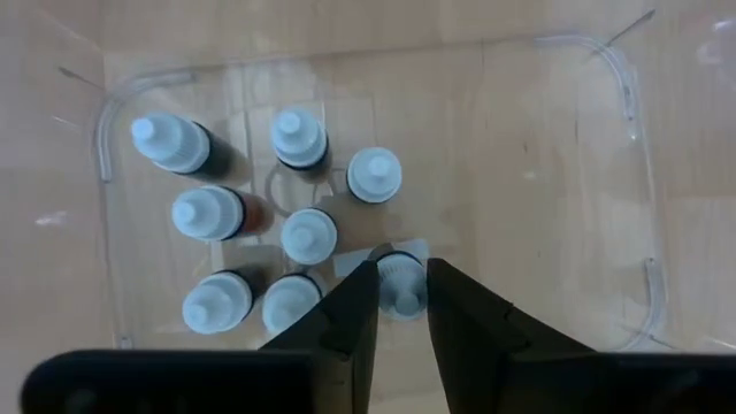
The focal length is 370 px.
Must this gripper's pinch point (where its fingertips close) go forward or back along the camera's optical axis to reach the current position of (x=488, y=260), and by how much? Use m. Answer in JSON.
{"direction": "forward", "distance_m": 0.043}

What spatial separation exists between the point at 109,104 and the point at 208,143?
0.206 ft

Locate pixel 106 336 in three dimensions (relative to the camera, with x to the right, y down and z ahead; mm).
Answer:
(-102, 48, 141)

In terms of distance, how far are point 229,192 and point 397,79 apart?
0.272 ft

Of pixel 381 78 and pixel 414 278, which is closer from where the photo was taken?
pixel 414 278

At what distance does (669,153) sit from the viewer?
16.1 cm

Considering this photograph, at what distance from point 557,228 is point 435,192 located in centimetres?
5.4

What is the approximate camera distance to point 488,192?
15.4cm

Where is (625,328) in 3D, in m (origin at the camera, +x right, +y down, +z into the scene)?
(0.107, 0.049, 0.155)

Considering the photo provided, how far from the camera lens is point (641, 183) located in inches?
6.27

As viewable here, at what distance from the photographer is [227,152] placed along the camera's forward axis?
14.4cm

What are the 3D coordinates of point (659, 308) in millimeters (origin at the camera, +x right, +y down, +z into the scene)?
(122, 41, 156)

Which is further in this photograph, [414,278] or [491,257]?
[491,257]

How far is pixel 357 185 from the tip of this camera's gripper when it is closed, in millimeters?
30

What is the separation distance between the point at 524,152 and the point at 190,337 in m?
0.15

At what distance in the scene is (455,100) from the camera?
15.6 centimetres

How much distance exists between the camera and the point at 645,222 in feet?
0.52

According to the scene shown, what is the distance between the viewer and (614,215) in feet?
0.52

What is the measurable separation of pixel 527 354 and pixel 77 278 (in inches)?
6.36

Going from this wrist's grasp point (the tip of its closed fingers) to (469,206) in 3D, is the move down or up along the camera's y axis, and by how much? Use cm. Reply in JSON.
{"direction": "up", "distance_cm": 2.1}

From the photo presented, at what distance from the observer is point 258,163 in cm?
14.8

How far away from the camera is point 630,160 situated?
0.523 ft

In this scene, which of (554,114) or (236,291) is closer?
(236,291)

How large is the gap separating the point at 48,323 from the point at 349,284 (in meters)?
0.13

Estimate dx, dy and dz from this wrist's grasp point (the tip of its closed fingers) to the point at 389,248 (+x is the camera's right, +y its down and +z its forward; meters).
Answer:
(-0.003, -0.004, 0.038)
